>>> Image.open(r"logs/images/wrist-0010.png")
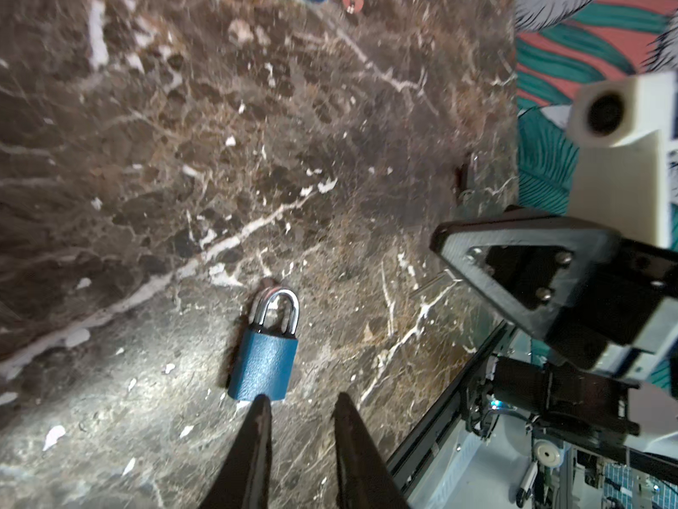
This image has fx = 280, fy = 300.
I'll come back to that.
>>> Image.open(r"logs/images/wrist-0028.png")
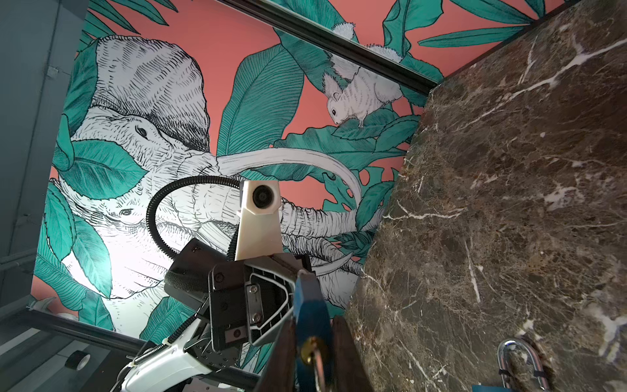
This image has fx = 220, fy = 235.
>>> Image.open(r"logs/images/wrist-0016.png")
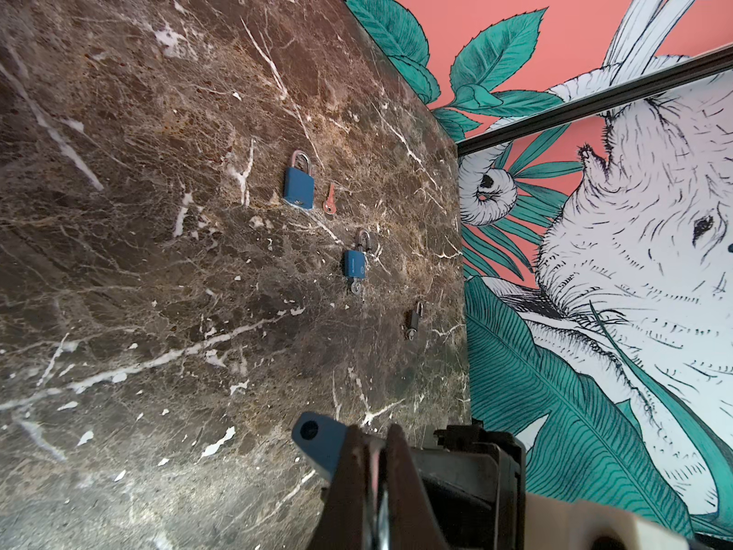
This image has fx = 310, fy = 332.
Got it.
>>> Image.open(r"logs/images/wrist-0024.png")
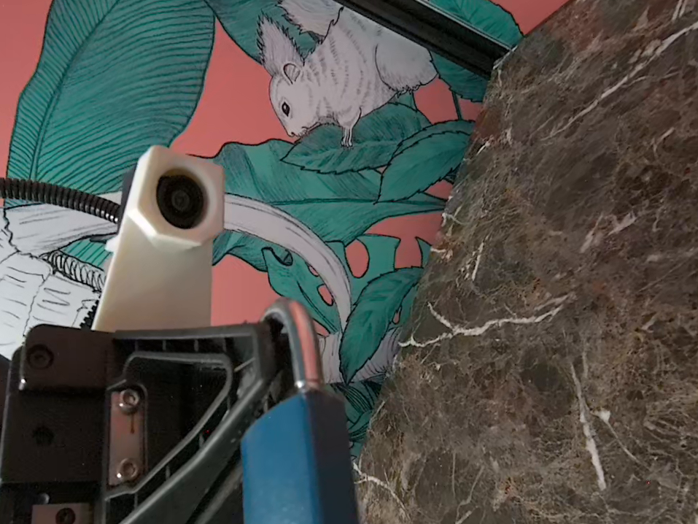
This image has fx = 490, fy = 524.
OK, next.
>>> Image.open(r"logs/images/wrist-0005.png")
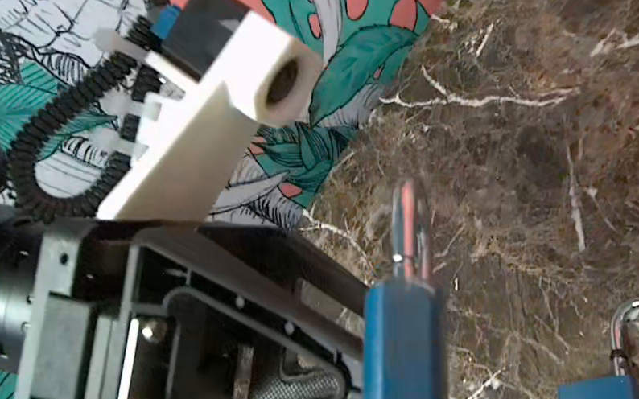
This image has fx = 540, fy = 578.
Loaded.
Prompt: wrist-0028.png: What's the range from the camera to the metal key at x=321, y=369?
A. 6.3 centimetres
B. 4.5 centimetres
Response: A

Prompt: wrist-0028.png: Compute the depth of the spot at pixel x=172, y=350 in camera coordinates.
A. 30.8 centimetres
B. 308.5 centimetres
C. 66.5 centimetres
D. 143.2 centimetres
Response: A

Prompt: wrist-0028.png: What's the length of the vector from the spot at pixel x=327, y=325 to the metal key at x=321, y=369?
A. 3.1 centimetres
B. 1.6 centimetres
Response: B

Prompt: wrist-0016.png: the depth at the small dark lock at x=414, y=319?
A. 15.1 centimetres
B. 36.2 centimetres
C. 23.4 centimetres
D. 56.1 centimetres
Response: D

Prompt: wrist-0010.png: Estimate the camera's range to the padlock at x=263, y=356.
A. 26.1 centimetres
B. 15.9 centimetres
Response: B

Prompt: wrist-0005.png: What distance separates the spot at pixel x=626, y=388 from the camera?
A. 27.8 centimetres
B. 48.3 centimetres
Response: A

